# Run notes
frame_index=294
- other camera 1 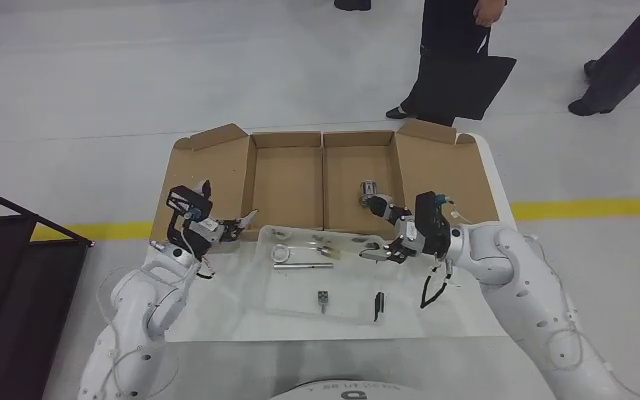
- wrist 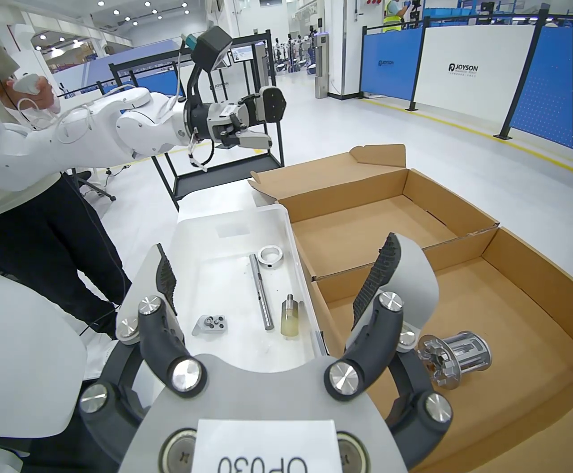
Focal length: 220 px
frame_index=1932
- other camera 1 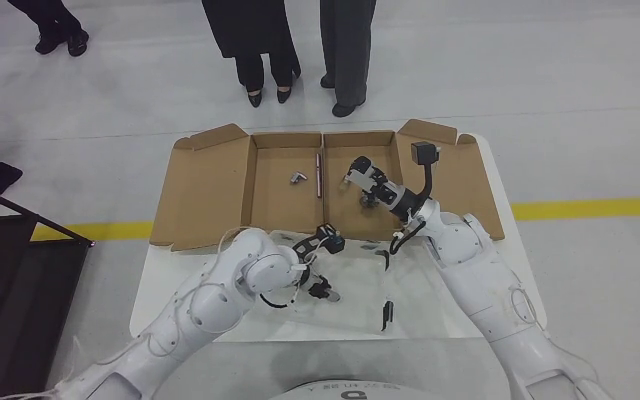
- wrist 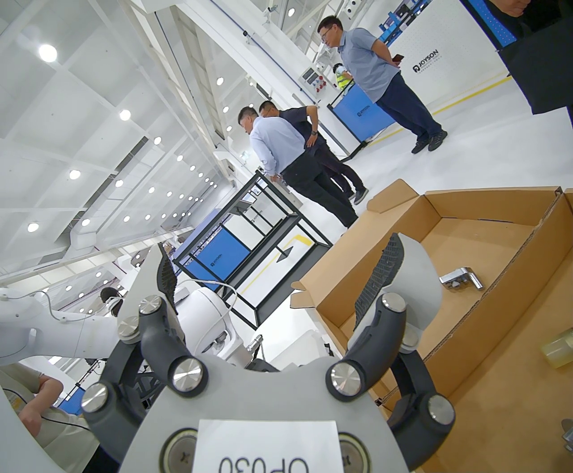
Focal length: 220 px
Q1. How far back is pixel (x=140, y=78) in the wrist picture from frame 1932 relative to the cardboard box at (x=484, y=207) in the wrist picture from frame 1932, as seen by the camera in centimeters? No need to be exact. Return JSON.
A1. {"value_cm": 315}

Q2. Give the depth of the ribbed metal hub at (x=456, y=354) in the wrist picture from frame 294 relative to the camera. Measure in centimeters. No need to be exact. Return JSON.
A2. {"value_cm": 22}

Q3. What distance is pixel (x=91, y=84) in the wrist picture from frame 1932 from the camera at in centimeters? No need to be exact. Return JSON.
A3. {"value_cm": 288}

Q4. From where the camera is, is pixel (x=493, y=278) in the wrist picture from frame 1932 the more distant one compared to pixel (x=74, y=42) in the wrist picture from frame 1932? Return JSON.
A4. {"value": false}

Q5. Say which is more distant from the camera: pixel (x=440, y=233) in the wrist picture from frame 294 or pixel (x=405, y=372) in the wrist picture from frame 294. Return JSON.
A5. {"value": "pixel (x=440, y=233) in the wrist picture from frame 294"}

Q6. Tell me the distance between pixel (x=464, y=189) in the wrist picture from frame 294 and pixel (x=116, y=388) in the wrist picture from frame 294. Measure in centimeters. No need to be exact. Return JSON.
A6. {"value_cm": 227}

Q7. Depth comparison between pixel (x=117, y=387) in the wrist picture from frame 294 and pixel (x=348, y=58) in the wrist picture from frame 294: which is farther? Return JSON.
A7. {"value": "pixel (x=348, y=58) in the wrist picture from frame 294"}

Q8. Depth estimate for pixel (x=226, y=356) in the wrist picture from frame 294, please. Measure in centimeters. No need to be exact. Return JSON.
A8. {"value_cm": 30}

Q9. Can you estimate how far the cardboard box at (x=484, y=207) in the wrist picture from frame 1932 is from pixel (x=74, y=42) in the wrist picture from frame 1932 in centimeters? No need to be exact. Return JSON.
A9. {"value_cm": 410}

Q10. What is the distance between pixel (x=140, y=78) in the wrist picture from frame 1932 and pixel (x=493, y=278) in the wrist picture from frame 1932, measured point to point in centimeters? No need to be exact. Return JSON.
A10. {"value_cm": 491}

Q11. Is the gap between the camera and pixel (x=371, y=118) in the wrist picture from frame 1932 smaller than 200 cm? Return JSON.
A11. {"value": false}

